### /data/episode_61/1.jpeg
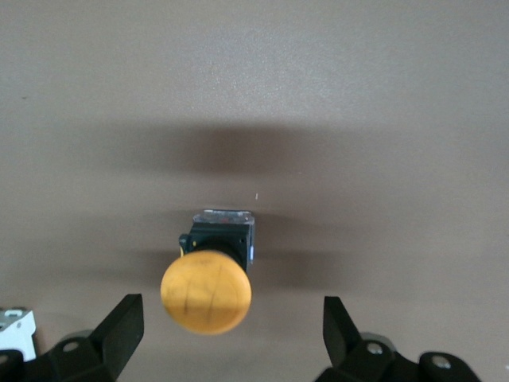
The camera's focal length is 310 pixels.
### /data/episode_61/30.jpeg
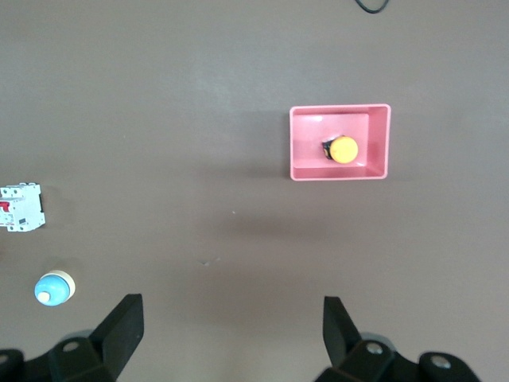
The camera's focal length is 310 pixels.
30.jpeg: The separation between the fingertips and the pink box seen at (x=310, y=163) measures 39 centimetres.
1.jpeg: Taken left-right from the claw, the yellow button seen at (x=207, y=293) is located 1 centimetre to the left.
